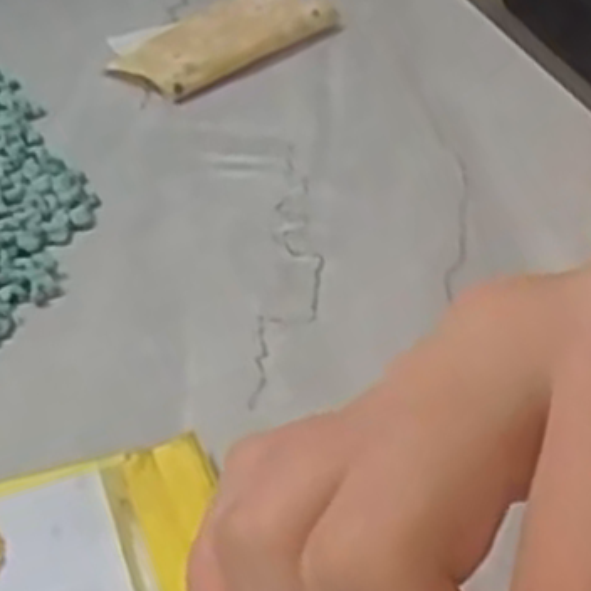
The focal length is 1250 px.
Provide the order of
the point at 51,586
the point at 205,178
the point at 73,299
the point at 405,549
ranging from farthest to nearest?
the point at 205,178, the point at 73,299, the point at 51,586, the point at 405,549

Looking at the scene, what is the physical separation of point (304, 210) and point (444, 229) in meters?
0.04

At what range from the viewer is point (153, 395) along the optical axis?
271 mm

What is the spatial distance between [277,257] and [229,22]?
0.384 feet

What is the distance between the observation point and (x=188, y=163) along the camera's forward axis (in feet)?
1.11

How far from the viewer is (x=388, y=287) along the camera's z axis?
30.1 centimetres

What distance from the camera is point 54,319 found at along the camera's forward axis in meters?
0.29

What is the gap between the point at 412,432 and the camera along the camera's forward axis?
0.15 m

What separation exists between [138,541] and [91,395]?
1.79 inches

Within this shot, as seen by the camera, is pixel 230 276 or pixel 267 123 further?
pixel 267 123

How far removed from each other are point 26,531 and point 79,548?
0.01 meters

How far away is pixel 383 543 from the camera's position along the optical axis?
141 millimetres

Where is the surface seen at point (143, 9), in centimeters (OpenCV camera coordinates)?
(-5.1, -9.5, 40.9)

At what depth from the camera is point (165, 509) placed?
0.792 ft

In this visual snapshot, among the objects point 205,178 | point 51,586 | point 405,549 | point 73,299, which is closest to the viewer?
point 405,549

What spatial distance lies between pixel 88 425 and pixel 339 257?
0.08 meters

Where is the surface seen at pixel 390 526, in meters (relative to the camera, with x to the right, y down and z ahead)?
(0.011, 0.026, 0.142)

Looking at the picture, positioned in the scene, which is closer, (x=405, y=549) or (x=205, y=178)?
(x=405, y=549)

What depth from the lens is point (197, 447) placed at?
25.3 cm

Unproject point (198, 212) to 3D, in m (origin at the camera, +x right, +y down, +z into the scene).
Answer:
(-0.025, -0.021, 0.321)

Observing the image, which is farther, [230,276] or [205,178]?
[205,178]

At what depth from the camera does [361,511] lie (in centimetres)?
14.5

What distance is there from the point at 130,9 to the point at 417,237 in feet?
0.49
